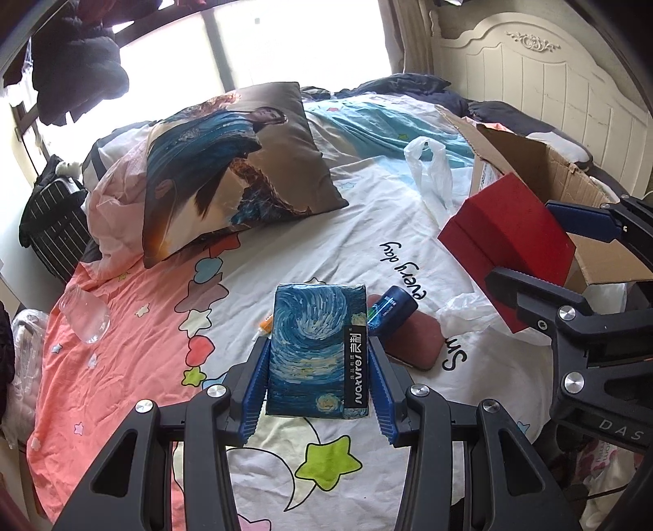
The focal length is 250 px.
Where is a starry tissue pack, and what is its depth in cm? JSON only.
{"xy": [318, 343], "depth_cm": 10.7}
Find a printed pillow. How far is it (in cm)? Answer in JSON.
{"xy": [236, 161], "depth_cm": 36.3}
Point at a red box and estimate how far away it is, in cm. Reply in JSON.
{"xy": [502, 227], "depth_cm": 8.8}
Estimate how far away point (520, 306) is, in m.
0.075
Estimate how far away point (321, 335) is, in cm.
10.9
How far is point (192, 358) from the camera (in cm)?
29.7
